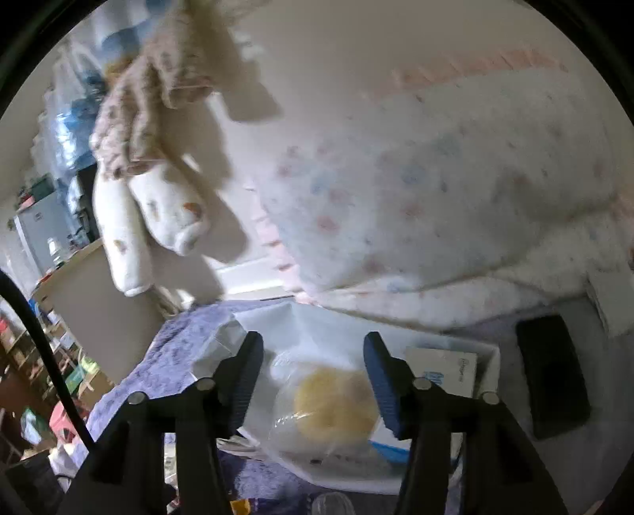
Relative to the camera, the white bin at (485, 353) sits at a depth of seven inches.
The depth of pixel (136, 388) is seventeen inches.
Pixel (407, 270) has a depth from the camera of eleven inches.
Comparing how far pixel (471, 368) and pixel (434, 95) are from the camera, the nearer is pixel (471, 368).
The camera is separated from pixel (491, 180) by eight inches.
The distance from the camera to pixel (132, 311) is twenty-six inches.
The estimated depth of pixel (412, 357) from the camera is seven inches.
The direct distance between pixel (136, 388) and the white bin at (485, 353) works out to twenty-seven inches.
